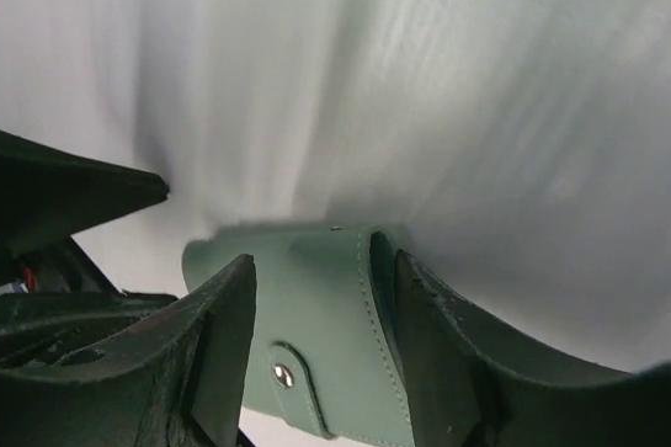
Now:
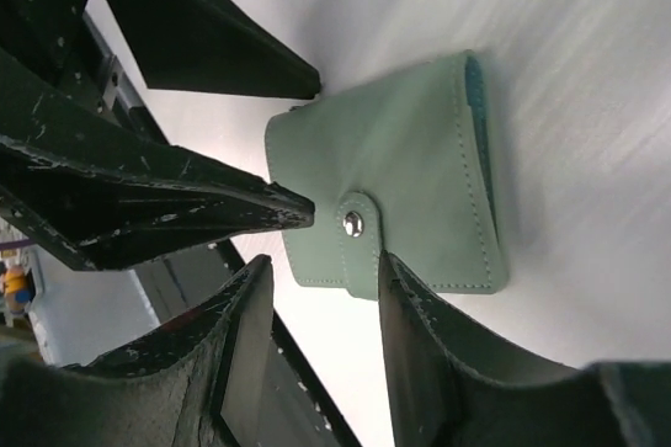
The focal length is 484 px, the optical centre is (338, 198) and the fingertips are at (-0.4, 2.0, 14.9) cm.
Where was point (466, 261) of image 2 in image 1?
[391, 421]
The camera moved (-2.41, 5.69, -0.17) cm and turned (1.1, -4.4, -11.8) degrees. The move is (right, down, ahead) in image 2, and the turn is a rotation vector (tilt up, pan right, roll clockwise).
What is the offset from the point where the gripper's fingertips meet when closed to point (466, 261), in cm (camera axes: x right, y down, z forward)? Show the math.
Match in image 1: (391, 421)
Lens distortion: small
Without the rotation = (391, 421) rotated by (-1.1, 4.4, 11.8) degrees = (381, 444)
Parallax in y = 444 - 261 = 183 px
Pixels from centre = 444 - 198 = 246 px
Depth = (focal length × move down - pixels from centre × move ahead) / parallax = (484 × 5.69 - 246 × (-0.17)) / 183 = (2753.96 - (-41.82)) / 183 = 2795.78 / 183 = 15.3 cm
Right of the camera = (x - centre x) × depth / focal length = (466 - 338) × 15.3 / 484 = 4.0 cm
Down from the camera = (y - centre y) × depth / focal length = (261 - 198) × 15.3 / 484 = 2.0 cm
Offset = (right, down, depth) - fingertips = (4.0, 2.0, 15.3) - (-0.4, 2.0, 14.9) = (4.4, 0.0, 0.4) cm
If I closed now, would that point be between the fingertips? maybe
